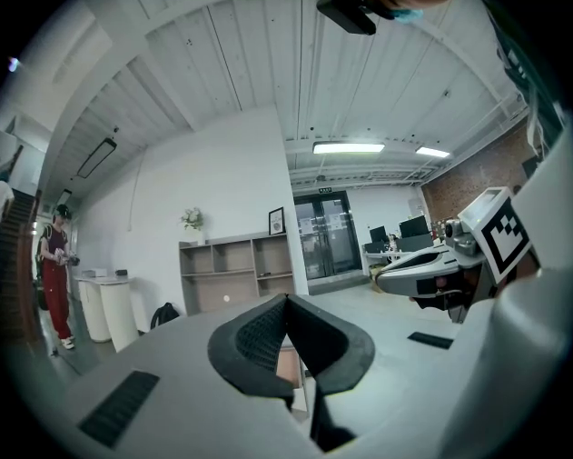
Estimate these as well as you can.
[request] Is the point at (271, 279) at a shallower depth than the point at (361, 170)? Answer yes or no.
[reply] yes
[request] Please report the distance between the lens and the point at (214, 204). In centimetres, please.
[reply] 113 cm
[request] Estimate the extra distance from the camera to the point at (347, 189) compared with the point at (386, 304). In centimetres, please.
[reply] 215 cm
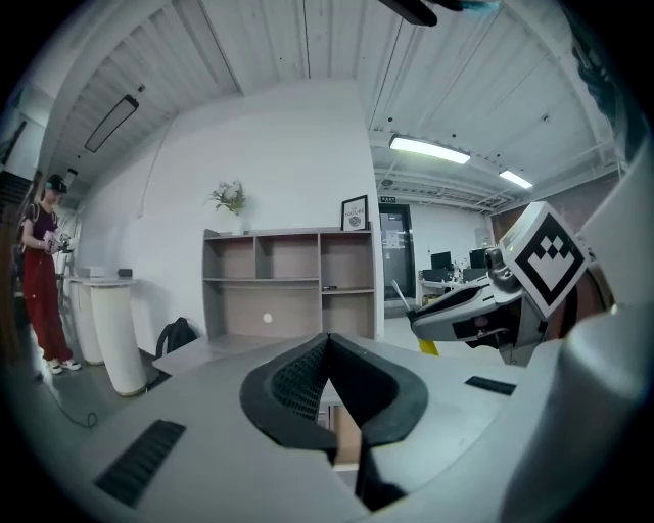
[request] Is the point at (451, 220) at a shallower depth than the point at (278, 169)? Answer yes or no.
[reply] no
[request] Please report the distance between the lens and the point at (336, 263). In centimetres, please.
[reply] 84 cm
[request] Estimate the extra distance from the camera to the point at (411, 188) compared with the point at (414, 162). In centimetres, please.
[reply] 98 cm
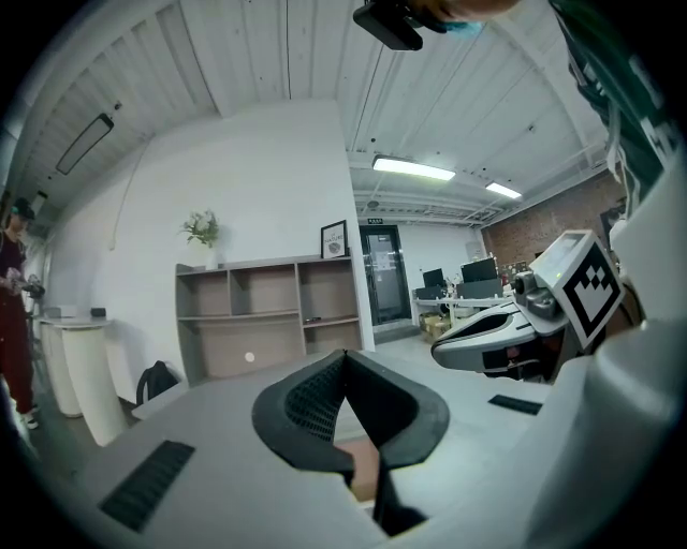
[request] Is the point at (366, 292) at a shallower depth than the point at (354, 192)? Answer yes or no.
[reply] yes
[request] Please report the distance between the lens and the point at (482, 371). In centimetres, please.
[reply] 11 cm
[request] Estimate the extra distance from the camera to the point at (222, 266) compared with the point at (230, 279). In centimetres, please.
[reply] 11 cm
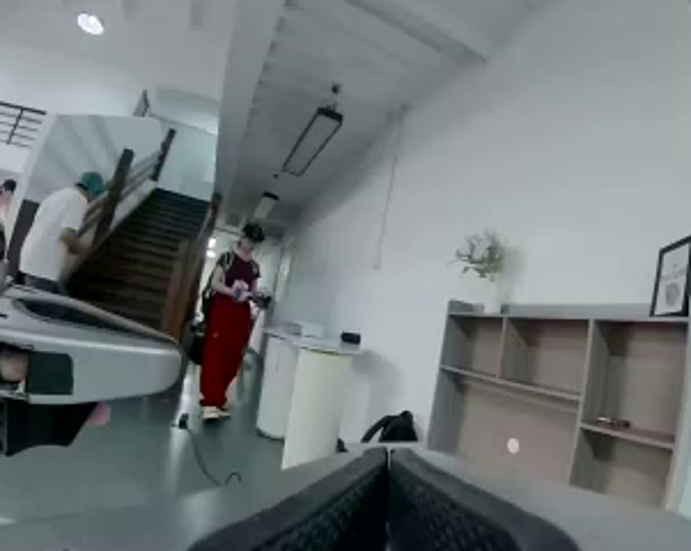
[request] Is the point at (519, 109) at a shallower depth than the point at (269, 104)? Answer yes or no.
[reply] yes
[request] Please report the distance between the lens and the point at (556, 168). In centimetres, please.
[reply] 112 cm
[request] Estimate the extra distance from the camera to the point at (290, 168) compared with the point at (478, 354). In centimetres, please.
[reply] 192 cm
